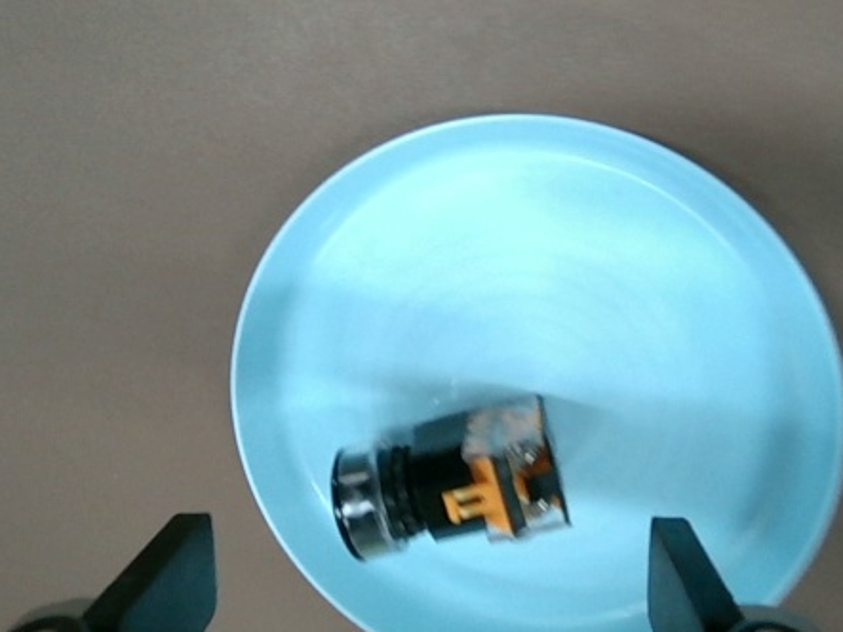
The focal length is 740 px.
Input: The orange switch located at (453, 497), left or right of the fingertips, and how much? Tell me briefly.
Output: From here, 0.003 meters right.
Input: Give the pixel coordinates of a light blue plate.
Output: (663, 290)
